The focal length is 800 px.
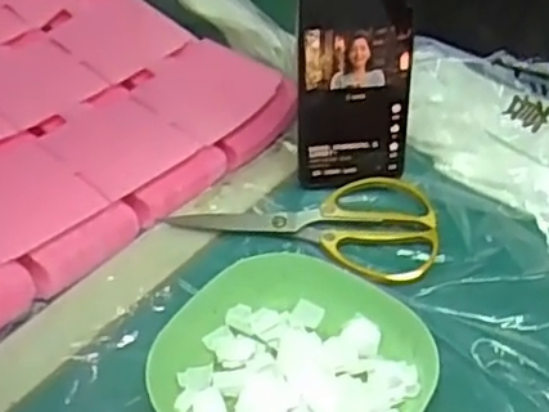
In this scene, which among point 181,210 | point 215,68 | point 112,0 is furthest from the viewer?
point 112,0

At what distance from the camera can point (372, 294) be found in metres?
0.478

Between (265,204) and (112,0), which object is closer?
(265,204)

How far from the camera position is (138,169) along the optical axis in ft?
1.794

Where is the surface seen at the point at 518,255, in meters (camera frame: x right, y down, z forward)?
(0.161, 0.033, 0.519)

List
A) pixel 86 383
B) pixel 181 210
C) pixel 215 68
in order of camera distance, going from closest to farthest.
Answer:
pixel 86 383 → pixel 181 210 → pixel 215 68

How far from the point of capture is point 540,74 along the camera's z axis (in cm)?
60.9

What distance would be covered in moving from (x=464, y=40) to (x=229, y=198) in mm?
252

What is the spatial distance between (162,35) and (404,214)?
260mm

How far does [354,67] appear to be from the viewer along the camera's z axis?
1.765 feet

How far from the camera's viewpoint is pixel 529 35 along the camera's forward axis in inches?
25.01

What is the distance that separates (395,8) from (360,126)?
83mm

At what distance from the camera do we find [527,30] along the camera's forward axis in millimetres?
634

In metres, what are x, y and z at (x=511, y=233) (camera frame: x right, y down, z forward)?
(0.161, 0.019, 0.537)

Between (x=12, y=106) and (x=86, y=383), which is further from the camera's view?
(x=12, y=106)

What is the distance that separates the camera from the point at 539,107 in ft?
1.888

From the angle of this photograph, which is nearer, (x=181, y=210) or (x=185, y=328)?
(x=185, y=328)

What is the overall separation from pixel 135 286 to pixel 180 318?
5.6 cm

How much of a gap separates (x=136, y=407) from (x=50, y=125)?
0.793ft

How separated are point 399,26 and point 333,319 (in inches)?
7.96

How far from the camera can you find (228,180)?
0.578 m

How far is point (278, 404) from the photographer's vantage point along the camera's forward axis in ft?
1.407

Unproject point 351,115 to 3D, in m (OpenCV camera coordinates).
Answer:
(0.054, -0.063, 0.556)
